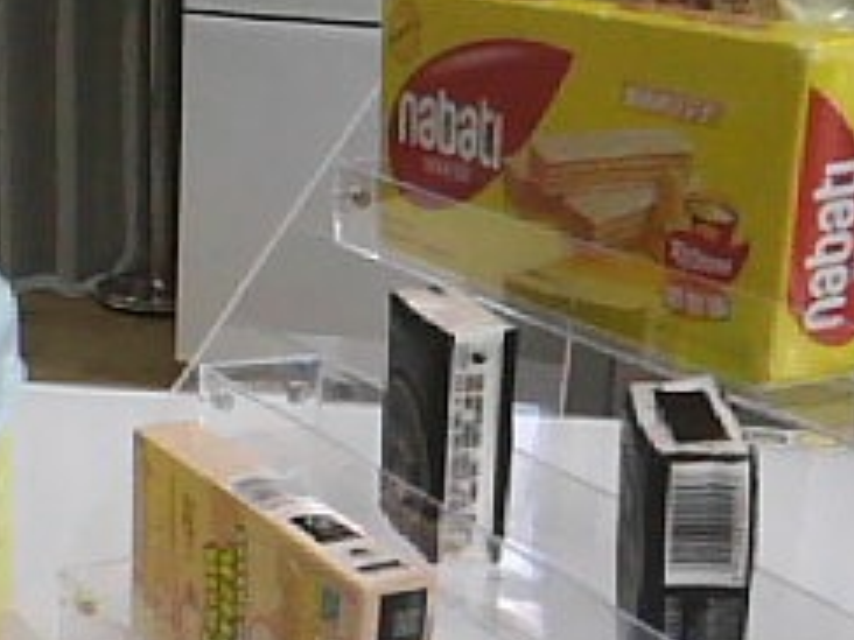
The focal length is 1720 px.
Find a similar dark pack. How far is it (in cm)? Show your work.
Pixel: (446, 421)
Endpoints: (439, 561), (451, 296)
Apparent span = sqrt((451 - 439)**2 + (561 - 296)**2) = 265 px
Actual span ~ 7.9 cm
Distance from the camera = focal length * actual span / apparent span = 1720 * 7.9 / 265 = 51.3 cm
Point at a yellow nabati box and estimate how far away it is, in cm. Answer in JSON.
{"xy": [649, 145], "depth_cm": 48.2}
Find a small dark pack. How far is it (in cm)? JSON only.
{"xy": [684, 554], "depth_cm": 42.3}
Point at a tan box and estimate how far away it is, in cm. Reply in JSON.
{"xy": [285, 620], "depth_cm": 50.8}
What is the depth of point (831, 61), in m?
0.434
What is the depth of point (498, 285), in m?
0.553
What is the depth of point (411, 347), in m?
0.518
